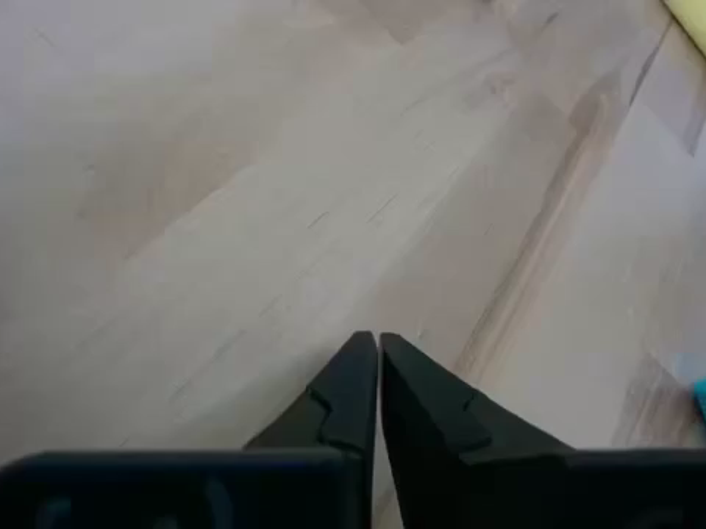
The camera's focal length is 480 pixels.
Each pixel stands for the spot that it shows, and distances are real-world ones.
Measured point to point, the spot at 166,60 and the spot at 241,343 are 2.9 inches apart.
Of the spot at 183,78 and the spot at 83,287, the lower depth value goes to the spot at 83,287.
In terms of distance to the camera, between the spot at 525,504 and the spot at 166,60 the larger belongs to the spot at 166,60.
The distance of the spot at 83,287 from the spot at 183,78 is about 2.3 inches.
